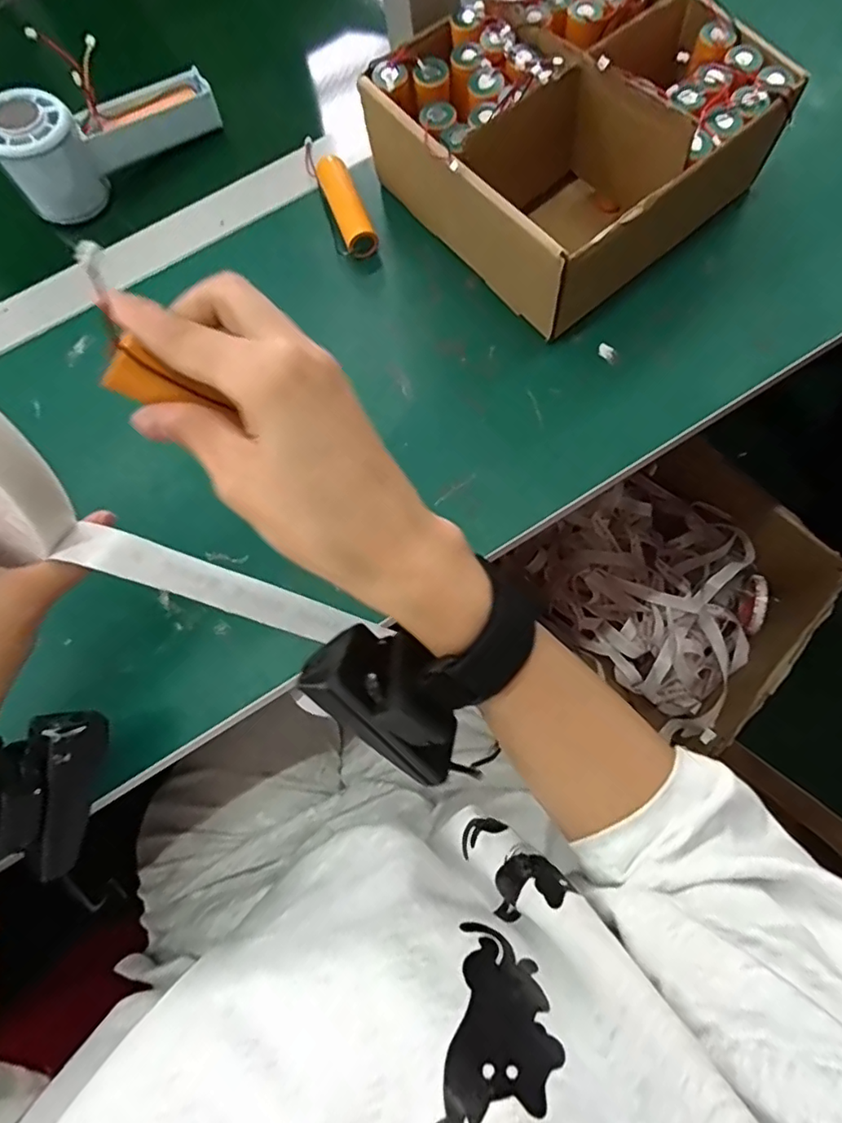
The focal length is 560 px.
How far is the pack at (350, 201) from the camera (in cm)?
38.9
